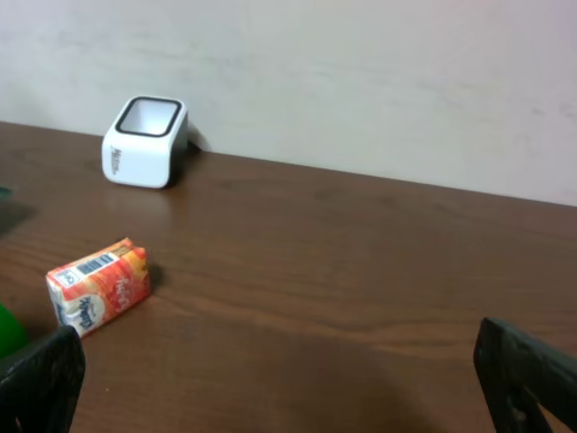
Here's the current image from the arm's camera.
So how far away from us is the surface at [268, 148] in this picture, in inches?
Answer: roughly 24.3 inches
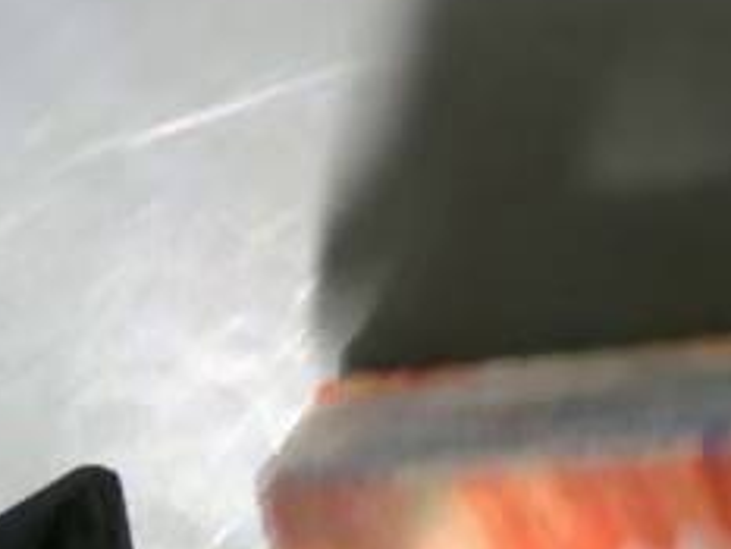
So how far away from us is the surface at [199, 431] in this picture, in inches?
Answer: roughly 5.0 inches
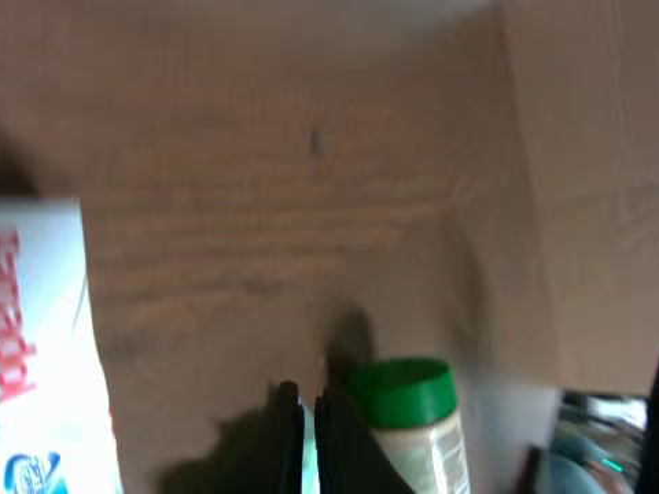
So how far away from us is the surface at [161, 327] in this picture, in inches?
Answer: roughly 7.4 inches
